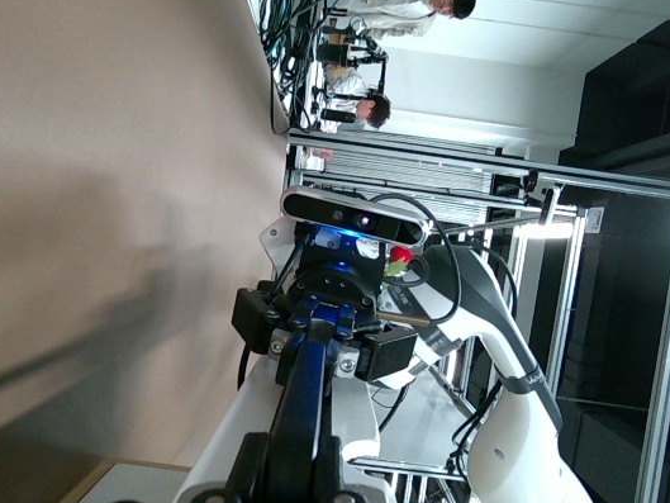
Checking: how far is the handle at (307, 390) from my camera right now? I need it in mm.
I'd say 168 millimetres.

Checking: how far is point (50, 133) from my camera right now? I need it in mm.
I'd say 264 millimetres.

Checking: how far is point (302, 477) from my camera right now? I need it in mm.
I'd say 129 millimetres.

